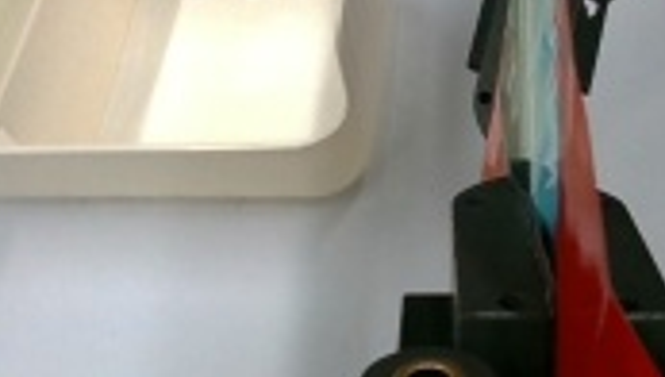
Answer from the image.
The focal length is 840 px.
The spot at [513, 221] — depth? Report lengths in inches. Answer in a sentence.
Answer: The picture puts the spot at [513, 221] at a depth of 4.1 inches.
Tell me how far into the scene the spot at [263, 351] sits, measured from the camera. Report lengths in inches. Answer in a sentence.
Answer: The camera is separated from the spot at [263, 351] by 13.4 inches.
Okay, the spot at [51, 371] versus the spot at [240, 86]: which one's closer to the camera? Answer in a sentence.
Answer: In the depth comparison of the spot at [51, 371] and the spot at [240, 86], the closer one is the spot at [51, 371].
